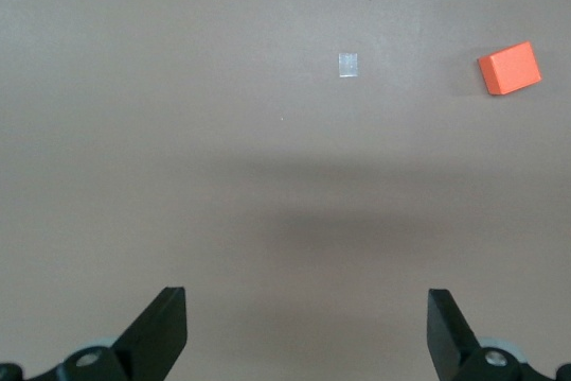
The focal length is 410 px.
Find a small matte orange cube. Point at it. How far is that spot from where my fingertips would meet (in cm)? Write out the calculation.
Where the fingertips would meet: pixel (308, 298), depth ~ 16.4 cm
Small matte orange cube: pixel (511, 69), depth ~ 48.2 cm
Ahead = object depth - fingertip depth = 48.2 - 16.4 = 31.8 cm
Right of the fingertips ~ 21.9 cm
Down from the fingertips ~ -14.8 cm
Distance = sqrt(ahead**2 + right**2 + down**2) = sqrt(31.8**2 + 21.9**2 + (-14.8)**2) = 41.4 cm
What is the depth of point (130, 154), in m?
0.567
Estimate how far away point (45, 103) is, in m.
0.565
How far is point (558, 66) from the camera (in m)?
0.525
